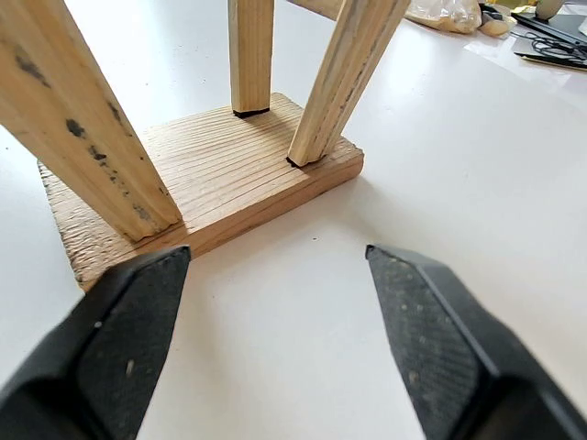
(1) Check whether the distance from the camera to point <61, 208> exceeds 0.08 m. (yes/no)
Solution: yes
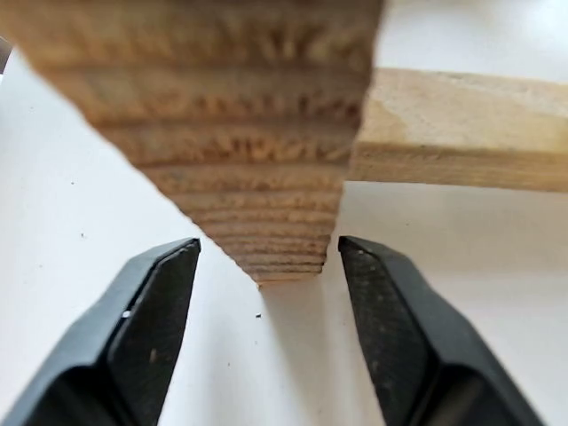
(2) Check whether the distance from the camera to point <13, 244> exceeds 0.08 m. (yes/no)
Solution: yes
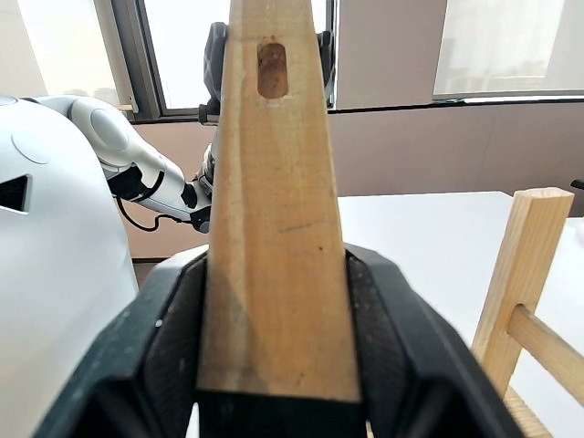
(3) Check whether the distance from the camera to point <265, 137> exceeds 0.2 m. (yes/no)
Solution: no
